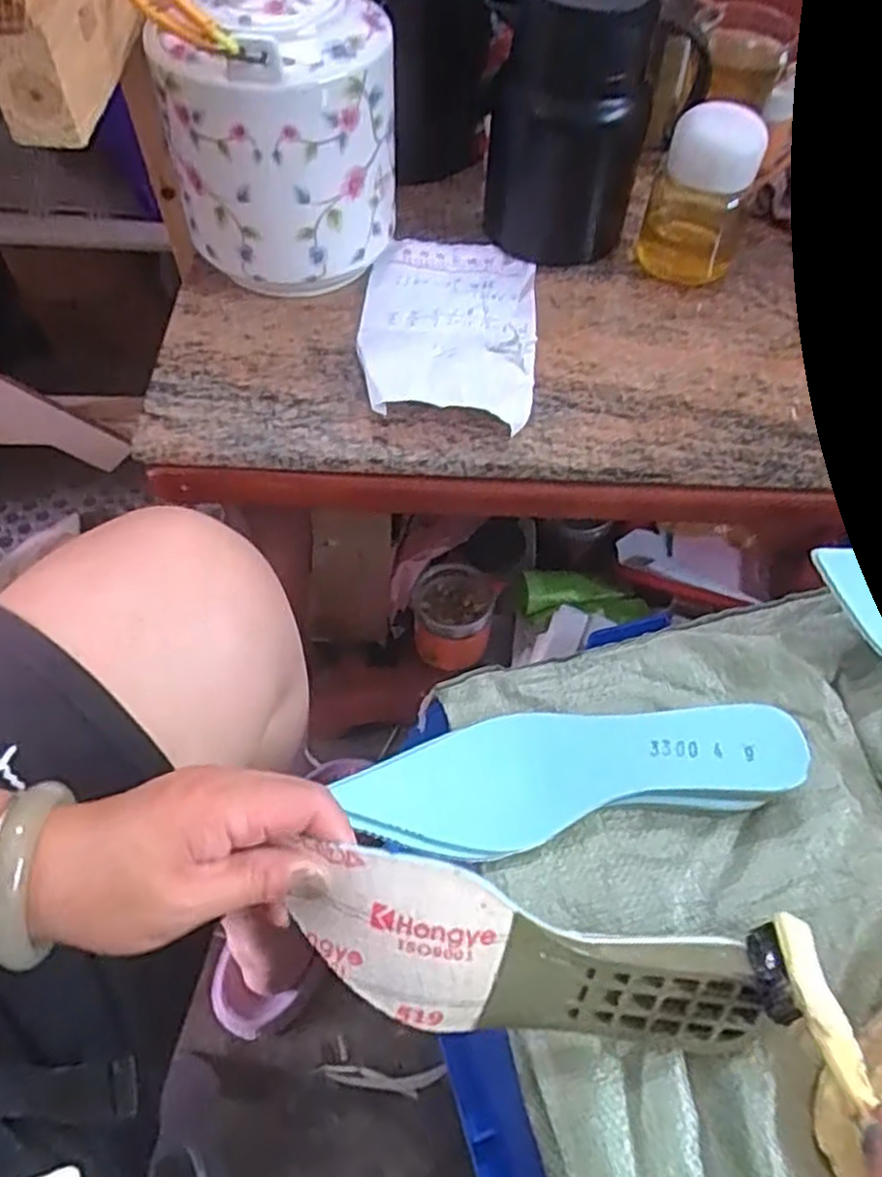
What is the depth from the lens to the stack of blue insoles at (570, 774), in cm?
43.3
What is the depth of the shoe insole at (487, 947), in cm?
34.4
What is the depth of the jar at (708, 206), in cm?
56.6
